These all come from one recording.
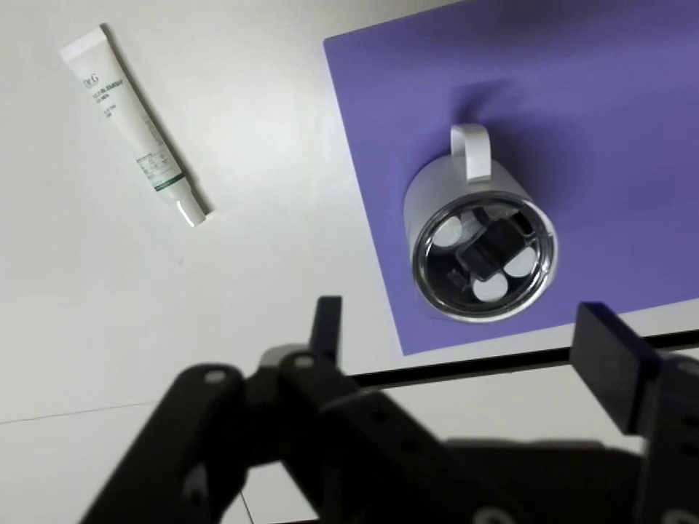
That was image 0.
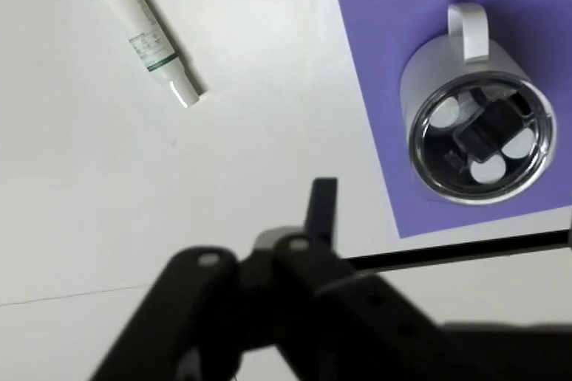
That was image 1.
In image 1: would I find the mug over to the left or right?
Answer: Right.
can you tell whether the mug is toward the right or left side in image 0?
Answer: Right.
